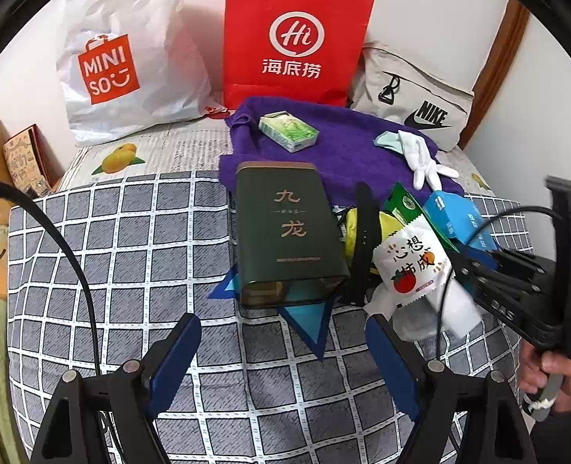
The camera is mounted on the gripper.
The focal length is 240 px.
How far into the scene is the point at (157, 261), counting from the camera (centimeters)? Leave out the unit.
20.7
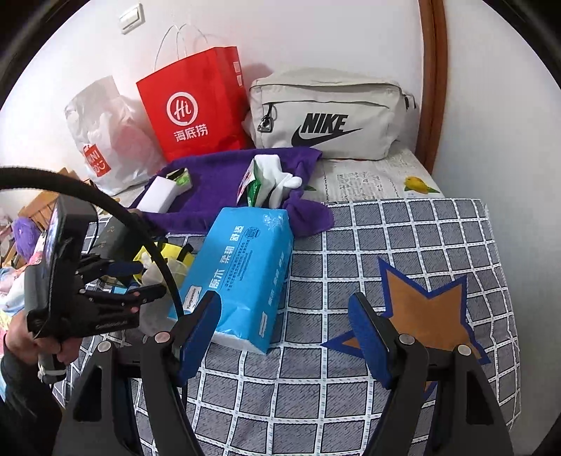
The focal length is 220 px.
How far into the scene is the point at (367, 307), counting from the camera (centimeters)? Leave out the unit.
9.3
